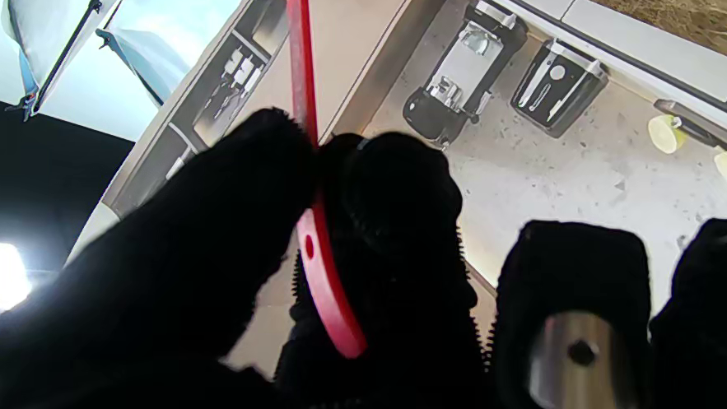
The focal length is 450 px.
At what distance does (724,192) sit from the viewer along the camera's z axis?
0.432 metres

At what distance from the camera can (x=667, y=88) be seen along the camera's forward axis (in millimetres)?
471

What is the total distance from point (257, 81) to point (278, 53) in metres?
0.074

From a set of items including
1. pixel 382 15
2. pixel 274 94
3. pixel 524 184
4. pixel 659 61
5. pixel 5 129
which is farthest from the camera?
pixel 5 129

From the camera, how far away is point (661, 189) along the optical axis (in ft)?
1.558

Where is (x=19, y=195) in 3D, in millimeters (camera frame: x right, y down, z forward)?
(-2481, -72, 3601)

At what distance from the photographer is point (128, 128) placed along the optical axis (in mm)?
4223

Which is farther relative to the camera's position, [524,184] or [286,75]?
[286,75]

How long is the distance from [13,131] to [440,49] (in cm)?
394.4

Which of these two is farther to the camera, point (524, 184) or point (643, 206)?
point (524, 184)

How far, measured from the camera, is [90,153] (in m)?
4.027

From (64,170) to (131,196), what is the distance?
327.4cm

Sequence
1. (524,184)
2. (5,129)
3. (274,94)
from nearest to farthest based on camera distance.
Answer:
(524,184)
(274,94)
(5,129)

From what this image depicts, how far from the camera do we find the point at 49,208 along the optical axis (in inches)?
147.59

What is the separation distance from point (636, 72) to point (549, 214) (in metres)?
0.201

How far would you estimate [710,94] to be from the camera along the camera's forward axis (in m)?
0.441

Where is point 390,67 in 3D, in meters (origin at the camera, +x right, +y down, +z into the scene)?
(0.049, -0.235, 0.760)

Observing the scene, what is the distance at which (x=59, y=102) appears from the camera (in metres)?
3.830

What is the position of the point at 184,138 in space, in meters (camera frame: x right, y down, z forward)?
(-0.393, -0.148, 1.054)

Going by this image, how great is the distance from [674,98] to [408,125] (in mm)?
379

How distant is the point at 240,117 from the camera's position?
0.945 meters

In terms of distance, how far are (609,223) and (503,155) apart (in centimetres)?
17.6
